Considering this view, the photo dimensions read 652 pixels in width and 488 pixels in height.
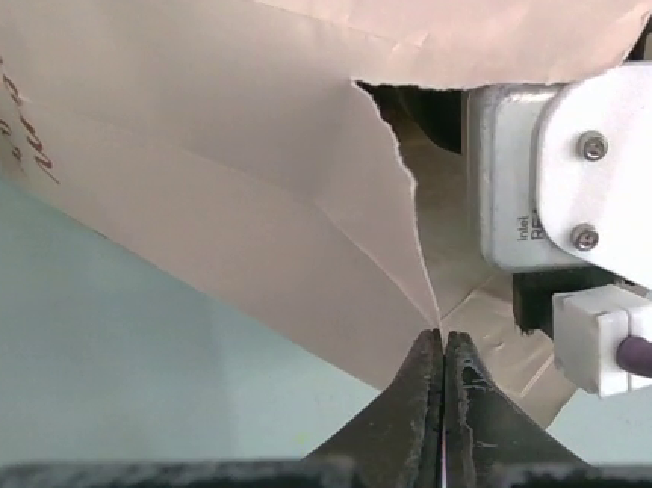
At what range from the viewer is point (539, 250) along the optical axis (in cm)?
13.1

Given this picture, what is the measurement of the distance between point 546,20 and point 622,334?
0.061 metres

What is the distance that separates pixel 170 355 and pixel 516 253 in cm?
21.7

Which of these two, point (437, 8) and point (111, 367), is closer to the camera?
point (437, 8)

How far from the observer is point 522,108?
0.391 ft

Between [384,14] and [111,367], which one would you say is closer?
[384,14]

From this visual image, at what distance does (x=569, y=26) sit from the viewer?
111 mm

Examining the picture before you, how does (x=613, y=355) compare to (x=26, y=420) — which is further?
(x=26, y=420)

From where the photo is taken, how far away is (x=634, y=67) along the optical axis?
115 mm

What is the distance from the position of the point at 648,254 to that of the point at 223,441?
0.717ft

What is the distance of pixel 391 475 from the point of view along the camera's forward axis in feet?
0.238

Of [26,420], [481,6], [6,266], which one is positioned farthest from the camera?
[6,266]

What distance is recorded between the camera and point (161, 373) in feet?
1.007

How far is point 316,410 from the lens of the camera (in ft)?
1.019

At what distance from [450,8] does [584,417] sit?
11.18 inches

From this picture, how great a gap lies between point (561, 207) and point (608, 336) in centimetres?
2.7

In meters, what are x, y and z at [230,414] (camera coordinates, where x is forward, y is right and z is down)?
(0.303, -0.041, 0.077)

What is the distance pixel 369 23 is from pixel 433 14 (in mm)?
11

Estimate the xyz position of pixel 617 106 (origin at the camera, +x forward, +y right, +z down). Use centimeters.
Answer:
(11.7, 5.6, -2.7)

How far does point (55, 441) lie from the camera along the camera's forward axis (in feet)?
0.934

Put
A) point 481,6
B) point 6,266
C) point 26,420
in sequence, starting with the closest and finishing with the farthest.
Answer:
1. point 481,6
2. point 26,420
3. point 6,266

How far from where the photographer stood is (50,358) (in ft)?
0.994

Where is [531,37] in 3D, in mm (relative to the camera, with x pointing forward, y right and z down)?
(111, 36, -37)
